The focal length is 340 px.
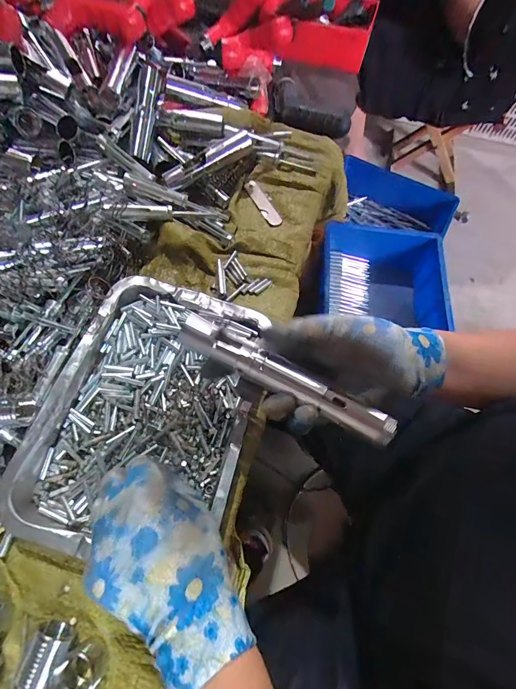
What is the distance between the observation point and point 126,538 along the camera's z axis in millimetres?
217

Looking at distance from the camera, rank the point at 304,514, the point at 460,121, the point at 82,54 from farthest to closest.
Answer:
1. the point at 460,121
2. the point at 304,514
3. the point at 82,54

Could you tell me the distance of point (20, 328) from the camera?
34.0 centimetres

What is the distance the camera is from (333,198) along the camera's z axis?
57.7 cm

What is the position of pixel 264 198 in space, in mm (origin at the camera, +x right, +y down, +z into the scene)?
(8, -198, 462)

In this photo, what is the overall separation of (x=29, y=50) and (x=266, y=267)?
0.415 meters

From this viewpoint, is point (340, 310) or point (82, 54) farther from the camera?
point (340, 310)

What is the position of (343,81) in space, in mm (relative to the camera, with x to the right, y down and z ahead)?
(150, -459, 595)

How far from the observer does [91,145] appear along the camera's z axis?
429 millimetres

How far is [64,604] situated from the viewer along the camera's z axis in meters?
0.275

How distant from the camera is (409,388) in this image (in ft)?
0.887

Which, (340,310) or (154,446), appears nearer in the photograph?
(154,446)

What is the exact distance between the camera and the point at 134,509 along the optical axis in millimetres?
223

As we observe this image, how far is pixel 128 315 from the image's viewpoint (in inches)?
14.35

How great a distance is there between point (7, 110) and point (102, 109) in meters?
0.107

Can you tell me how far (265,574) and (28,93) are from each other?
0.932m

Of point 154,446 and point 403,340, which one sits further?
point 154,446

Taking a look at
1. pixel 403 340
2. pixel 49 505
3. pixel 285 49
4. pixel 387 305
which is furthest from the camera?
pixel 387 305

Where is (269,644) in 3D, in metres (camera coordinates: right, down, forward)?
(0.013, 0.344, 0.390)

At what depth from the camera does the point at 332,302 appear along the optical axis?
91.2 cm

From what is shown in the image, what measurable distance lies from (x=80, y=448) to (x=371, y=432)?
256 mm

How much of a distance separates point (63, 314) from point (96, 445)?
13.8cm

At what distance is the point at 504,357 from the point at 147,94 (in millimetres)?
505
